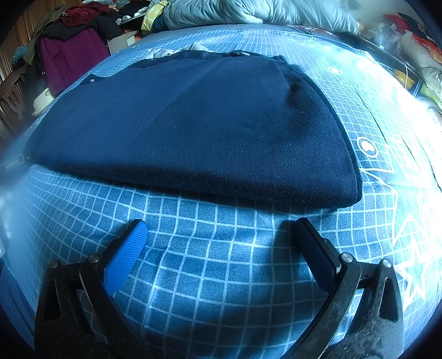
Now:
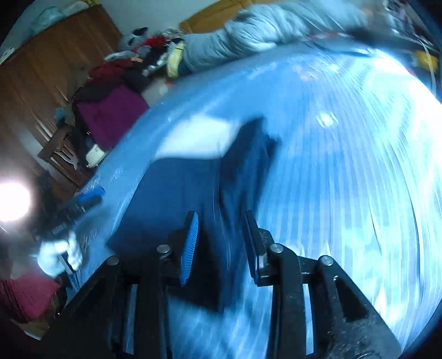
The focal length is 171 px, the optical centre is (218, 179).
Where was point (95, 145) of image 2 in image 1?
[46, 89]
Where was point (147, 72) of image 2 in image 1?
[120, 21]
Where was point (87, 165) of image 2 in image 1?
[33, 112]
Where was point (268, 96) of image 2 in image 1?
[270, 45]
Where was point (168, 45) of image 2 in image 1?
[150, 1]
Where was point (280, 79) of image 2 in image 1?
[277, 40]
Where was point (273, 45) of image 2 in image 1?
[260, 21]
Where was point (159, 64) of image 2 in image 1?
[135, 15]
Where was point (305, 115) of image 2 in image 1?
[312, 62]
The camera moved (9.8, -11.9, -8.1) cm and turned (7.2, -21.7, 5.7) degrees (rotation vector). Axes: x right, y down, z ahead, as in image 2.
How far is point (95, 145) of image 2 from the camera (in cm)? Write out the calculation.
Same point in image 1: (46, 89)
Lens distortion: too large to triangulate
Estimated depth ≈ 102.6 cm
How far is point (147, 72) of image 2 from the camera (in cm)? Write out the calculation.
Same point in image 1: (120, 21)
Lens distortion: too large to triangulate
Estimated depth ≈ 123.8 cm
